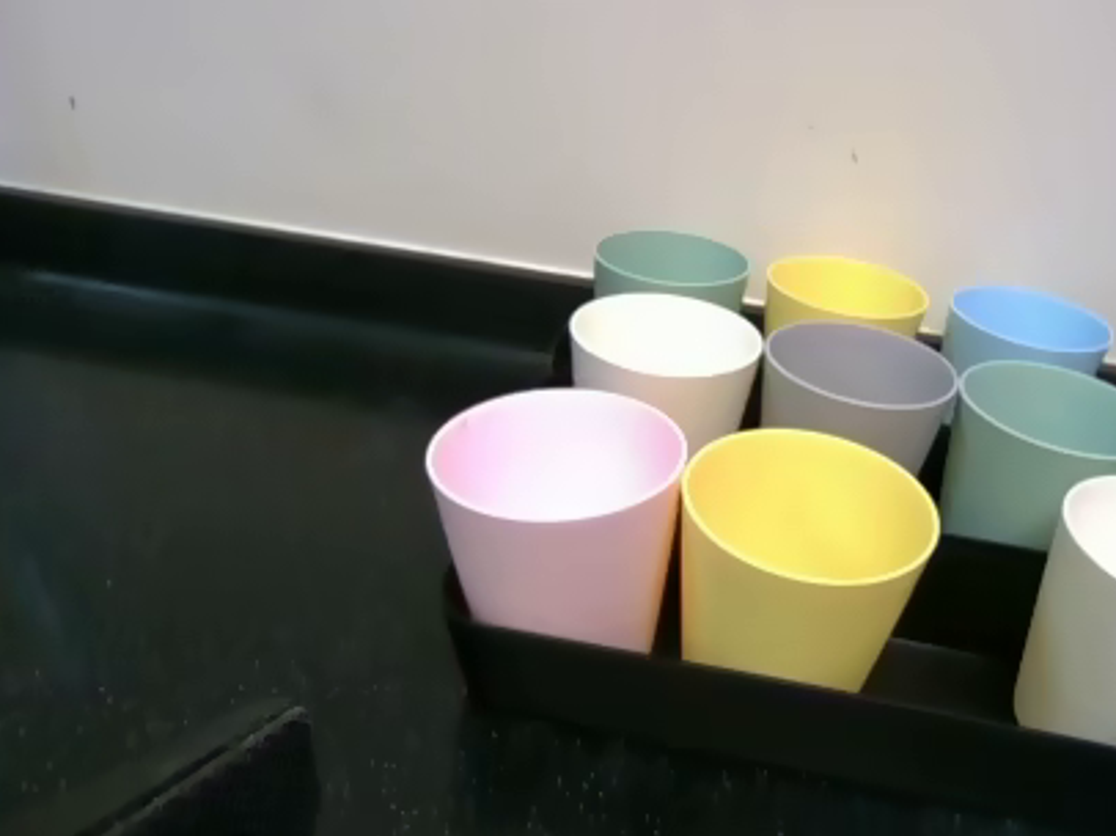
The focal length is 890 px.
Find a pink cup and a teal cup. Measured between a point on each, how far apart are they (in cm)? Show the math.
Pink cup: at (556, 463), depth ≈ 29.5 cm
Teal cup: at (716, 276), depth ≈ 44.0 cm
Difference in the image plane ≈ 11.3 cm
Depth difference = 44.0 - 29.5 = 14.5 cm
Distance = sqrt(difference in the image plane^2 + depth difference^2) = sqrt(11.3^2 + 14.5^2) = 18.4 cm
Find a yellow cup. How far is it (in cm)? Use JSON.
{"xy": [812, 518], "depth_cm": 30.3}
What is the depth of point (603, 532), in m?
0.247
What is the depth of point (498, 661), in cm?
27.0
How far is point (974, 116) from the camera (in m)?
0.439
